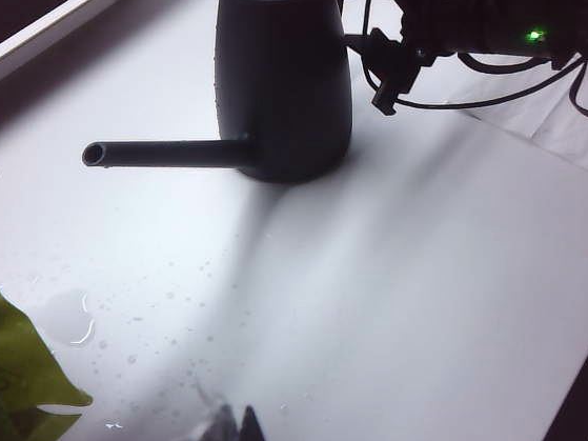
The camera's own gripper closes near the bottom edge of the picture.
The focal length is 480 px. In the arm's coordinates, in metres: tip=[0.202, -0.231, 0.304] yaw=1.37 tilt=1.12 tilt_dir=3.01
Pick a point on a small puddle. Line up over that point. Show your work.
Small puddle: pixel (79, 318)
Where the gripper would land: below the image
Gap right in the image ~ -0.200 m
Gap up in the image ~ 0.152 m
Image right, in the arm's axes = (cos(yaw), sin(yaw)) = (cos(1.37), sin(1.37)) = (0.199, 0.980)
Image up, in the arm's axes = (-sin(yaw), cos(yaw)) = (-0.980, 0.199)
Move = gap right * image right + gap up * image up = -0.200 * (0.199, 0.980) + 0.152 * (-0.980, 0.199) = (-0.189, -0.166) m
Target = tip + move = (0.202, -0.231) + (-0.189, -0.166) = (0.013, -0.397) m
Distance to move = sqrt((-0.189)**2 + (-0.166)**2) = 0.252 m
Lined up to begin with (within 0.02 m)? 0.252 >= 0.02, so no
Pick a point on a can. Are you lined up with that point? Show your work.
Can: pixel (284, 79)
Where the gripper would land: below the image
Gap right in the image ~ -0.010 m
Gap up in the image ~ 0.297 m
Image right, in the arm's axes = (cos(yaw), sin(yaw)) = (cos(1.37), sin(1.37)) = (0.199, 0.980)
Image up, in the arm's axes = (-sin(yaw), cos(yaw)) = (-0.980, 0.199)
Move = gap right * image right + gap up * image up = -0.010 * (0.199, 0.980) + 0.297 * (-0.980, 0.199) = (-0.293, 0.049) m
Target = tip + move = (0.202, -0.231) + (-0.293, 0.049) = (-0.091, -0.182) m
Distance to move = sqrt((-0.293)**2 + 0.049**2) = 0.297 m
Lined up (within 0.02 m)? 0.297 >= 0.02, so no
